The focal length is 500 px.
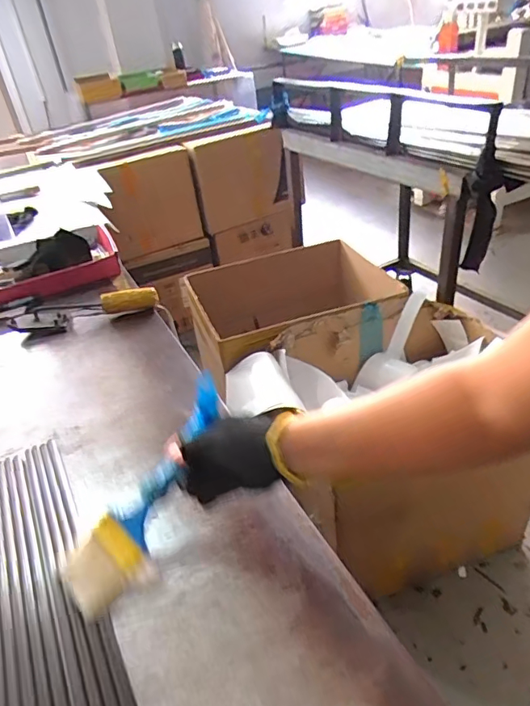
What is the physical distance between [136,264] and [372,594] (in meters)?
1.48

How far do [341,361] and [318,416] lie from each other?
2.769 ft

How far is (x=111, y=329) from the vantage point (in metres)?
0.89

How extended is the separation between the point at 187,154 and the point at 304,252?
2.690ft

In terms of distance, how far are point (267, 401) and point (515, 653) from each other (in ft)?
2.49

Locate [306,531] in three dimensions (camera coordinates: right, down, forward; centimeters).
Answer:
(4.3, 18.5, 52.4)

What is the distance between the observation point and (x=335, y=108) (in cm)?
145.3

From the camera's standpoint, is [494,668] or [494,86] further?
[494,86]

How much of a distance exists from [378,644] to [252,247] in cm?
192.8

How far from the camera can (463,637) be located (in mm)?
1130

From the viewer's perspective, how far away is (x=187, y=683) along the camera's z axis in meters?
0.41

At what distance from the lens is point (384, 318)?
1304 millimetres

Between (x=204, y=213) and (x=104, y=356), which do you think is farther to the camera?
(x=204, y=213)

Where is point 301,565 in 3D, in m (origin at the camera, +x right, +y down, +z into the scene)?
(0.036, 0.209, 0.495)

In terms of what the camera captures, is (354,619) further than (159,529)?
No

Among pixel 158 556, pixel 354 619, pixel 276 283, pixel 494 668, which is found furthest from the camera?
pixel 276 283

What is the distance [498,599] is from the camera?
3.877ft

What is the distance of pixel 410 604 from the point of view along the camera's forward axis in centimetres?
119.9

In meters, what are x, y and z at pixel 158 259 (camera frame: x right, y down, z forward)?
(-0.441, -0.388, 2.092)

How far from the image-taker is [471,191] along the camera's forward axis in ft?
3.77

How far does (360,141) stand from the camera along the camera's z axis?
4.785ft

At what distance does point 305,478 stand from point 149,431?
0.28m

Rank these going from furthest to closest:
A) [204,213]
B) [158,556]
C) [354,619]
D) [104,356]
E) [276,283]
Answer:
[204,213] > [276,283] > [104,356] > [158,556] > [354,619]
